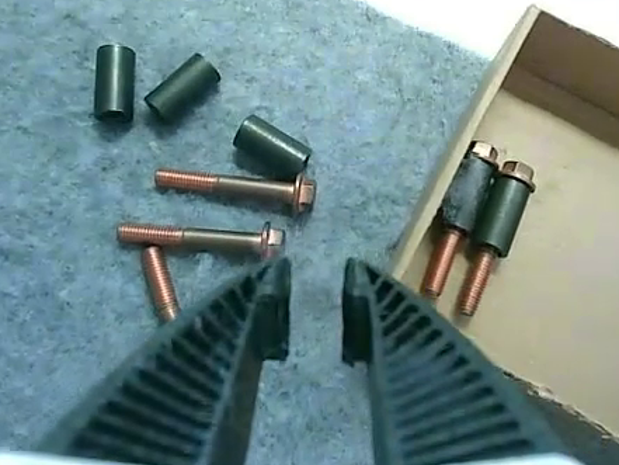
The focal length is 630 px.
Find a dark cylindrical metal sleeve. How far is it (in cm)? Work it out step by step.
Pixel: (114, 84)
Edges: (113, 120), (116, 44)
Apparent span = sqrt((116 - 113)^2 + (120 - 44)^2) = 76 px
Real span ≈ 3.6 cm
Distance from the camera = focal length * real span / apparent span = 630 * 3.6 / 76 = 29.8 cm
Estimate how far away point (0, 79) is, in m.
0.305
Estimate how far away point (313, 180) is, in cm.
29.4
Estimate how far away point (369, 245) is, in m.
0.297
